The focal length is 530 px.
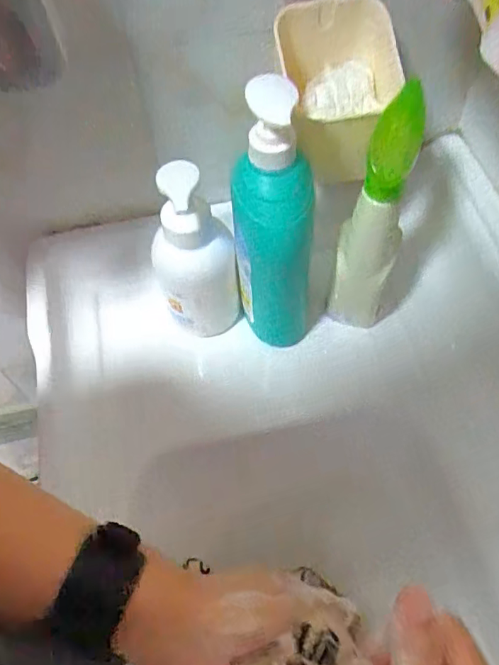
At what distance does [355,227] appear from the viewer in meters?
0.46

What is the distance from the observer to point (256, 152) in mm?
390

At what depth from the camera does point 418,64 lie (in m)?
0.52

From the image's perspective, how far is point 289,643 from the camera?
304 millimetres

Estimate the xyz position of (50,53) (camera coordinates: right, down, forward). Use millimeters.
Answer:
(-127, -178, 340)

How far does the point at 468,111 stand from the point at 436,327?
0.703 feet

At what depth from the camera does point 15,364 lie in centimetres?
82.1

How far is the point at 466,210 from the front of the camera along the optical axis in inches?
20.96

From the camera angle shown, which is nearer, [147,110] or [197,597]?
[197,597]

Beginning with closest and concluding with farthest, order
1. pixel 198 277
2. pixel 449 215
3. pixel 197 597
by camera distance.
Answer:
pixel 197 597
pixel 198 277
pixel 449 215

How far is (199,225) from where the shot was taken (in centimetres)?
46.0

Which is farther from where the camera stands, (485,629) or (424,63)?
(424,63)

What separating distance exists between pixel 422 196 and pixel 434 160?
0.130 ft

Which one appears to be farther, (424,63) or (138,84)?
(424,63)

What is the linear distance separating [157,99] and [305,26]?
131 millimetres

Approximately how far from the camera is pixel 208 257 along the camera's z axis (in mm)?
483

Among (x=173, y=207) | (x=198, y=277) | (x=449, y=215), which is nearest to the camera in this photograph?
(x=173, y=207)

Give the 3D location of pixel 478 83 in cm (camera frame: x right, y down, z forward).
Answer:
(21.4, -23.3, 49.9)

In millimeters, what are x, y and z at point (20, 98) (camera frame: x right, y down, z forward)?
(-177, -180, 411)

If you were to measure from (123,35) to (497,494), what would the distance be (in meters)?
0.47

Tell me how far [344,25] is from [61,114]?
0.24m

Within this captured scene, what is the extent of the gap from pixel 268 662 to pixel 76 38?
37.2 centimetres

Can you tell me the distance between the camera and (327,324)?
22.62 inches
